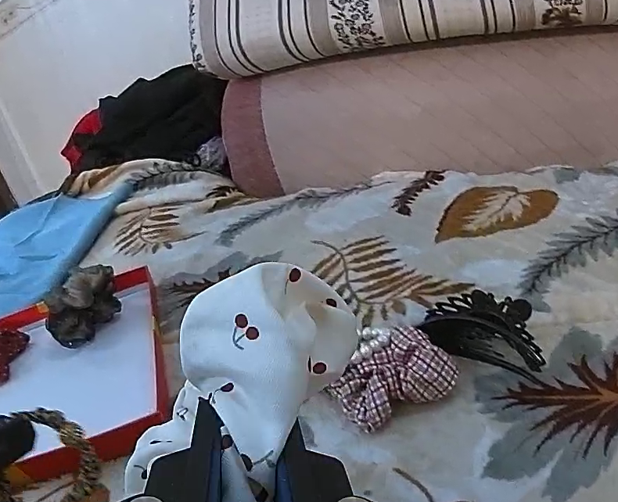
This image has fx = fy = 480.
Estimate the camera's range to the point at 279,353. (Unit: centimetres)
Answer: It's roughly 10 cm from the lens.
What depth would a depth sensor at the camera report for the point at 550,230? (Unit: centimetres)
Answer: It's 44 cm away.
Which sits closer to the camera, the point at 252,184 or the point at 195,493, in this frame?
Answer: Should be the point at 195,493.
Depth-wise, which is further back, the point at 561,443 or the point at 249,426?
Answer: Looks like the point at 561,443.
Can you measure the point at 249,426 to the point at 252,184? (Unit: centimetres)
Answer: I'd say 69 cm.
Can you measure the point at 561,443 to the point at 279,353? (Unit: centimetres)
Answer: Looks like 24 cm.
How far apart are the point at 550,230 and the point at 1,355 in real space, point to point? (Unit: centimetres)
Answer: Just about 59 cm.
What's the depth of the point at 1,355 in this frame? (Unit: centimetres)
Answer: Estimated at 43 cm.
